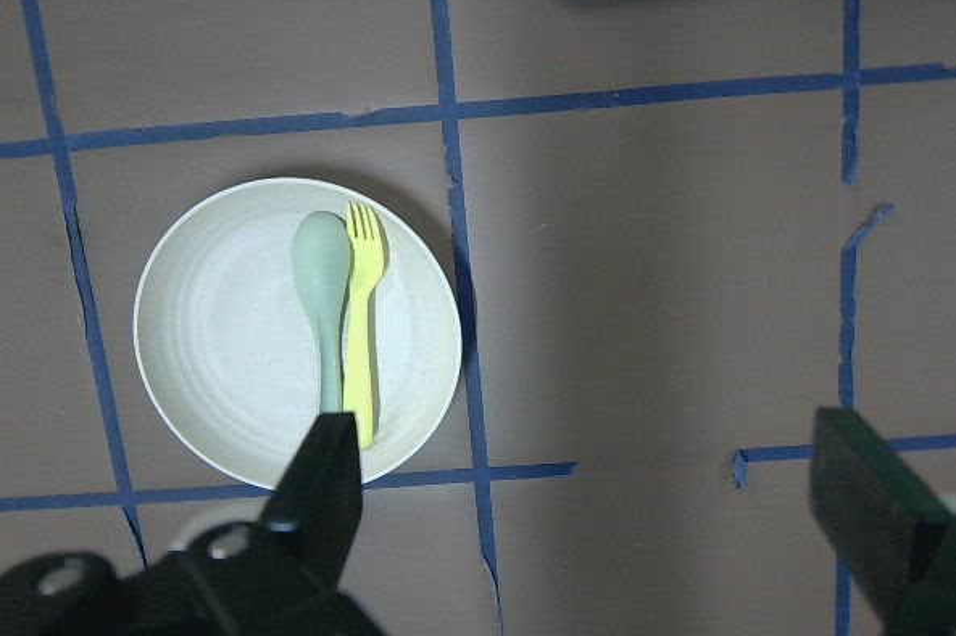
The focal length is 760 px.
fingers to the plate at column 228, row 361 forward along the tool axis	307 mm
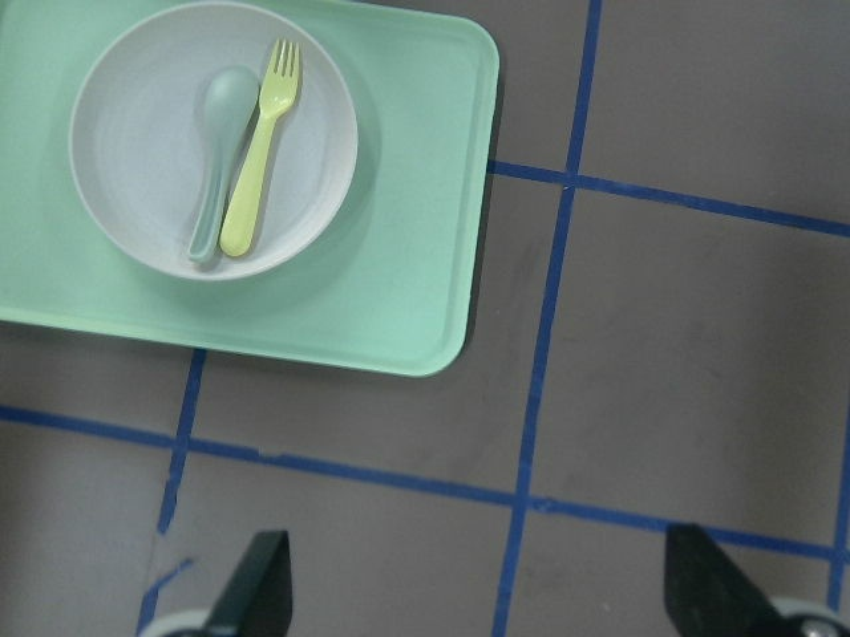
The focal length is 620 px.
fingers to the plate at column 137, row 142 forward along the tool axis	300 mm
